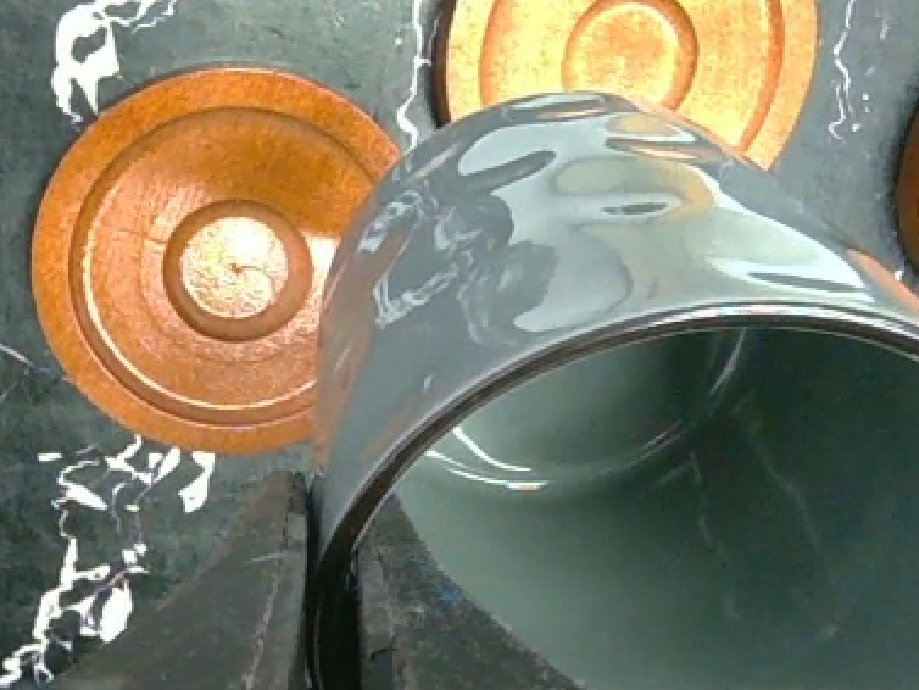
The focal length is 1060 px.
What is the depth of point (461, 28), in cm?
27.8
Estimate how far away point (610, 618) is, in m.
0.169
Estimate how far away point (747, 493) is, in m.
0.171
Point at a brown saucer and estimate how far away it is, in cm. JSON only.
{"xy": [215, 176], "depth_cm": 28.0}
